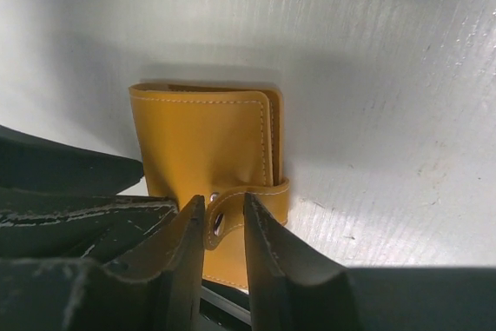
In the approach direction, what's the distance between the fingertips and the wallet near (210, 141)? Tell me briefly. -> Roughly 0.026 m.
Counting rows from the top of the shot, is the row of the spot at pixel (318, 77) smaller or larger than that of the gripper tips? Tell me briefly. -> The row number is smaller for the spot at pixel (318, 77).
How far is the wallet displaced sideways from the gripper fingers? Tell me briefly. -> Roughly 0.006 m left for the wallet.
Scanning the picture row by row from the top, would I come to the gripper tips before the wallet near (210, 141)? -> No.
